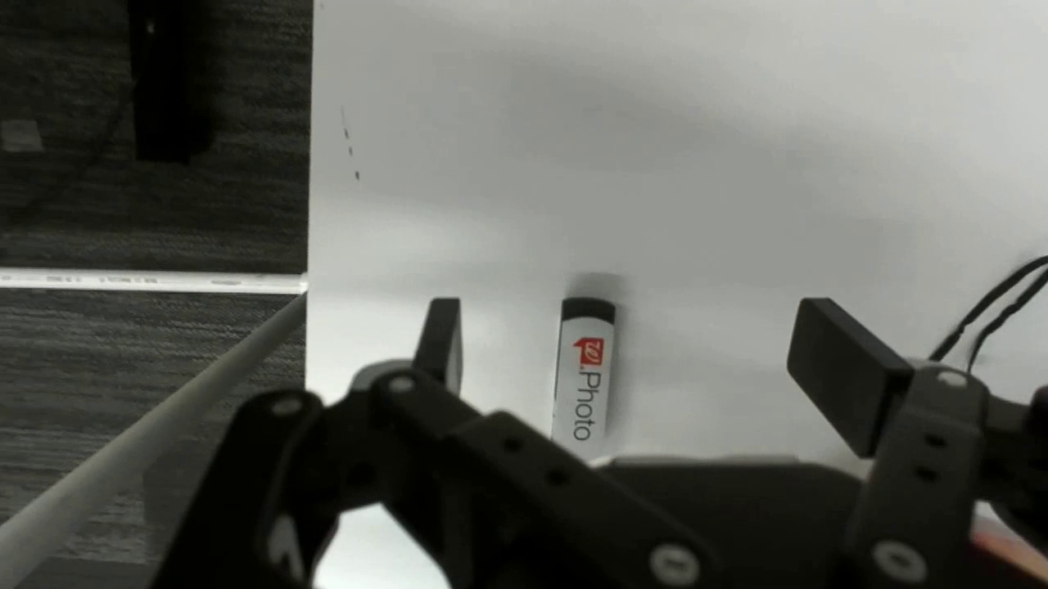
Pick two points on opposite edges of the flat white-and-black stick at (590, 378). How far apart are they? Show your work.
Physical size ≈ 1.9 cm
Edge pixels: (556, 376), (610, 380)
Size in pixels = √((610 - 556)² + (380 - 376)²) = 54 px
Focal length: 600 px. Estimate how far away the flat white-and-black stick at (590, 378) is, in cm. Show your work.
Depth = focal length × physical size / size in pixels = 600 × 1.9 / 54 = 21.1 cm
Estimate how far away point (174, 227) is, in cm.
113.5
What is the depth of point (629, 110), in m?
0.20
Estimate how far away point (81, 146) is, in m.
1.11
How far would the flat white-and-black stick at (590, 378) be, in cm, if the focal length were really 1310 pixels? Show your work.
Depth = focal length × physical size / size in pixels = 1310 × 1.9 / 54 = 46.1 cm
